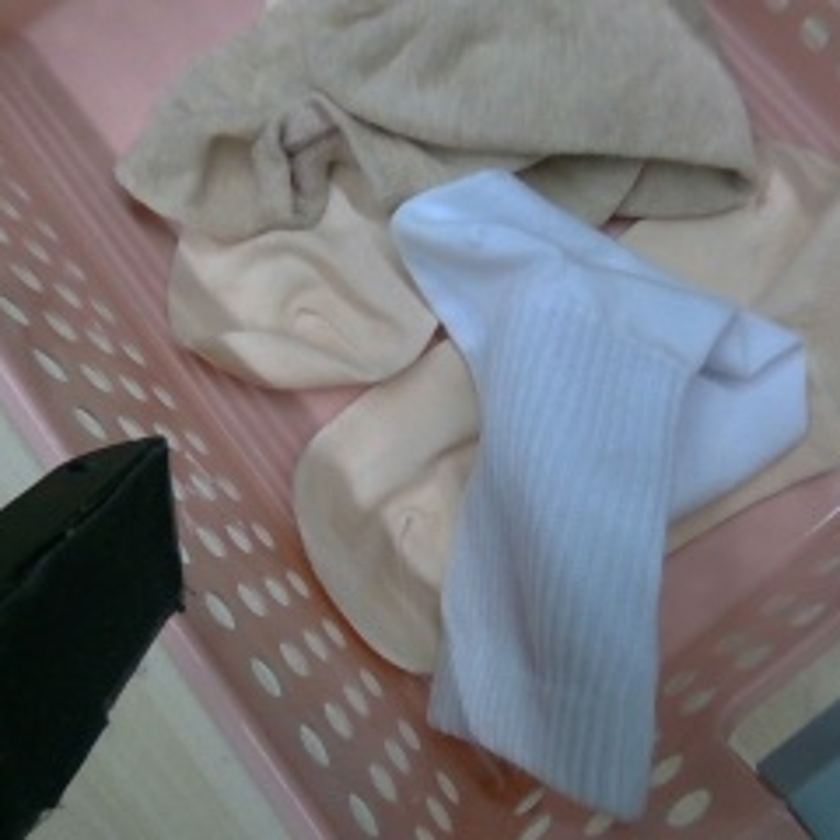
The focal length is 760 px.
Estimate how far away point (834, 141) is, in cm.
21.0
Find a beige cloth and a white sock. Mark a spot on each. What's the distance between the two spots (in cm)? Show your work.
Beige cloth: at (575, 92), depth ≈ 19.2 cm
White sock: at (607, 351), depth ≈ 17.7 cm
Gap across the image ≈ 6.7 cm
Depth gap = 19.2 − 17.7 = 1.5 cm
Total distance = √(gap across the image² + depth gap²) = √(6.7² + 1.5²) = 6.9 cm
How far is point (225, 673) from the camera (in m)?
0.128
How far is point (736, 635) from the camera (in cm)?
18.0
